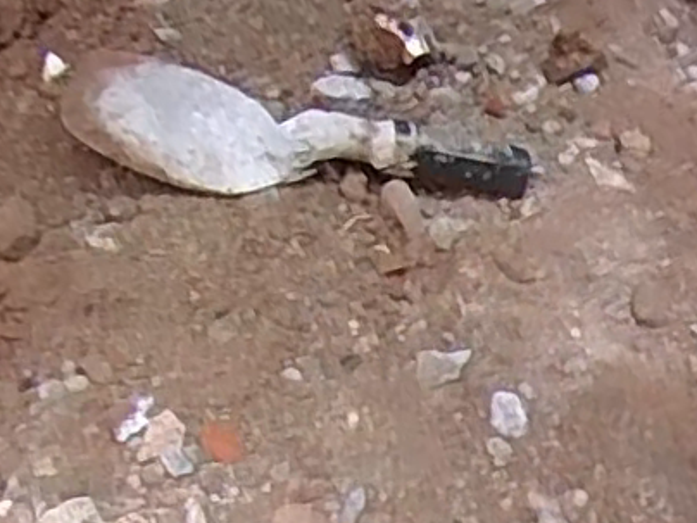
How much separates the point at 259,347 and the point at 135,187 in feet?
0.383

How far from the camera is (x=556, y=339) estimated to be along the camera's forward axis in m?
0.581

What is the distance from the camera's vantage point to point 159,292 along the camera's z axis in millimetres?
559

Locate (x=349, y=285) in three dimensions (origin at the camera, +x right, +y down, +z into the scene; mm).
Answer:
(1, 13, 586)

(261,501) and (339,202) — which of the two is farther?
(339,202)

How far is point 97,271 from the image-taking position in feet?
1.866

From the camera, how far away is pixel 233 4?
686mm

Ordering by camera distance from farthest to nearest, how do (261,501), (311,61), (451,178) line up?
(311,61) → (451,178) → (261,501)

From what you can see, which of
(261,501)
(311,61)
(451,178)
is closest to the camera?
(261,501)

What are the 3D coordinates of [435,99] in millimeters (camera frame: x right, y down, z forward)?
(57, -105, 696)

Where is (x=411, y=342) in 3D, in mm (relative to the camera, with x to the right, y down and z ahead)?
(34, 43, 574)

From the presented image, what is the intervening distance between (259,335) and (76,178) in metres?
0.139

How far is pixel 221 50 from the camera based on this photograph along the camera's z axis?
2.176ft

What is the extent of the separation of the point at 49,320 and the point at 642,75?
19.36 inches

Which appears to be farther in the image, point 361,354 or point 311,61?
point 311,61

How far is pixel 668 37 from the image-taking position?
0.875 meters

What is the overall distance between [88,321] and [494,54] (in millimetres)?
348

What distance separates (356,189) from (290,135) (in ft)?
0.170

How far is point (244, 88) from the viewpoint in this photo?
25.47 inches

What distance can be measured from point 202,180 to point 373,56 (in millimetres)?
155

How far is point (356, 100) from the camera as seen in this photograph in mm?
657

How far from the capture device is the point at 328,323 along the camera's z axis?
22.55 inches

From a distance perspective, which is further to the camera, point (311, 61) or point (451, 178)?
point (311, 61)
